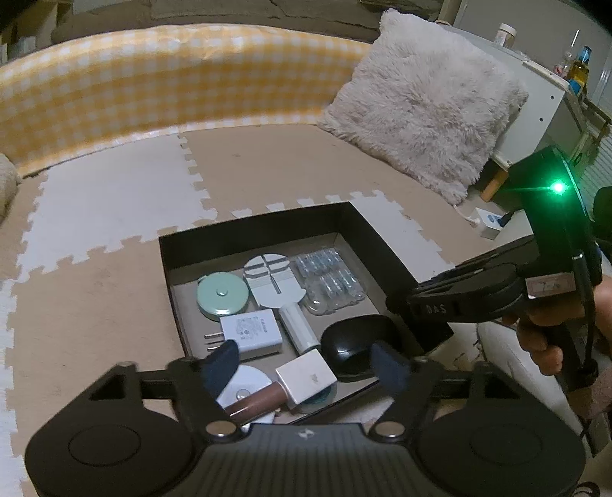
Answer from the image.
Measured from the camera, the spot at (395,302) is 267 mm away.
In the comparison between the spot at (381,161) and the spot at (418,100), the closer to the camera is the spot at (418,100).
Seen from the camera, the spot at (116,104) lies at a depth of 354 mm.
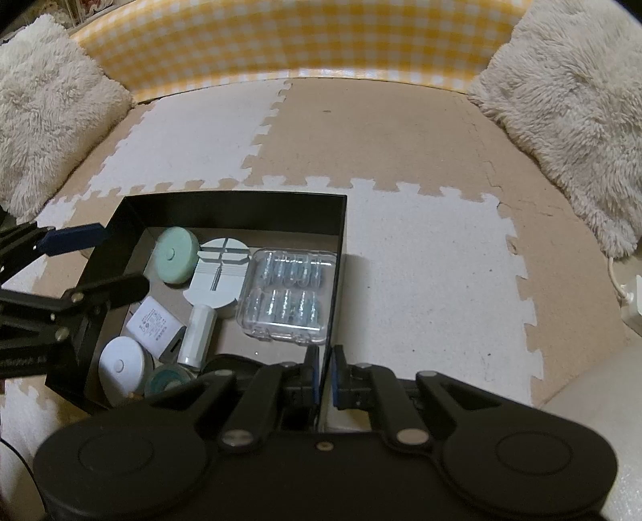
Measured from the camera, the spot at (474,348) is 208 mm away.
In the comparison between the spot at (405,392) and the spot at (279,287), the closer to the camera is the spot at (405,392).
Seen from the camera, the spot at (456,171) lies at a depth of 306 mm.
